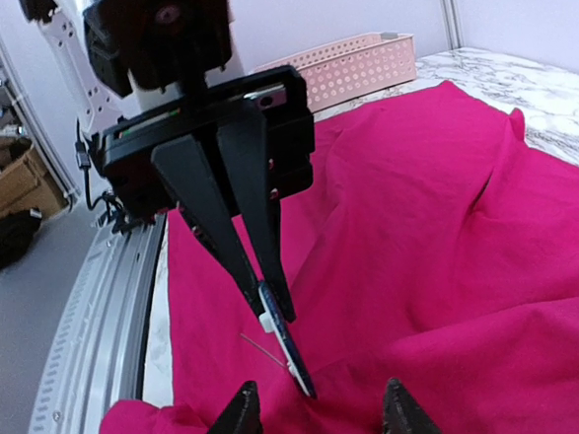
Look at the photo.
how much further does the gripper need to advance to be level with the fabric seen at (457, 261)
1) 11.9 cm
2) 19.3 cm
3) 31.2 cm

1) 11.9 cm

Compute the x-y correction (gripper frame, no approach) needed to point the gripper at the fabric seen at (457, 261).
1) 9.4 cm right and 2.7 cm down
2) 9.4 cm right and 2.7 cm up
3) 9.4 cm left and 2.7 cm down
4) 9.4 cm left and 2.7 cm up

1) 9.4 cm right and 2.7 cm down

